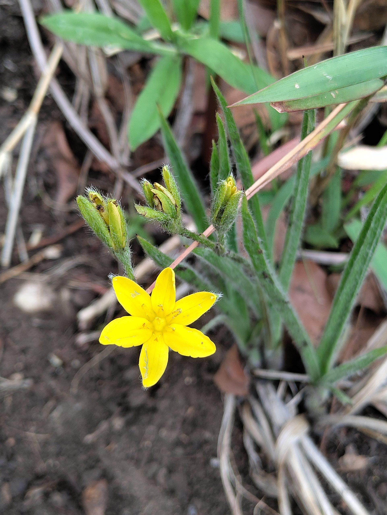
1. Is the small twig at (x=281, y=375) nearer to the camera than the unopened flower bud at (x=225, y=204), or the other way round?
The unopened flower bud.
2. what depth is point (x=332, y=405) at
Approx. 20.0 centimetres.
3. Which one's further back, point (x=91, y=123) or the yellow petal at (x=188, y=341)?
Point (x=91, y=123).
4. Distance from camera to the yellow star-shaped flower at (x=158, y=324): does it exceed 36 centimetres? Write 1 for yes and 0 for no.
0
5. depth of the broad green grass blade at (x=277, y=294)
Approx. 15.4 centimetres.
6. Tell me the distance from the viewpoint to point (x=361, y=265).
Approx. 15.4 centimetres.
